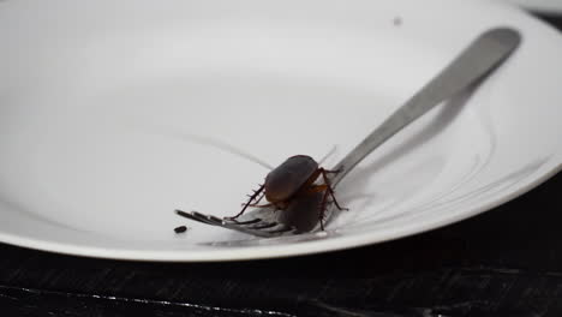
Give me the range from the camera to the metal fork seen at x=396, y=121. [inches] It's 20.3 inches away.
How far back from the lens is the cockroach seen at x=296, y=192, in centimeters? Depth: 45.9 centimeters.
